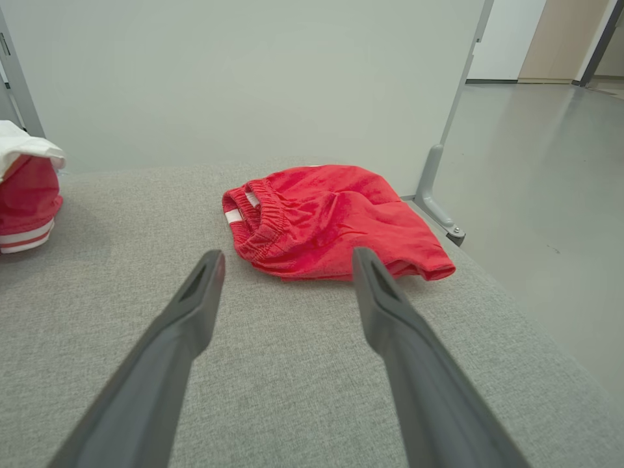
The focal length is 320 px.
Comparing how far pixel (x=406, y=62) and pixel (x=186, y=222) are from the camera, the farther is pixel (x=406, y=62).
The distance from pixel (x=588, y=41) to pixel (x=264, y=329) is 172 inches.
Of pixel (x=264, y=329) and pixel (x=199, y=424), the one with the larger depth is pixel (x=264, y=329).
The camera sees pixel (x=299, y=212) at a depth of 10 inches.
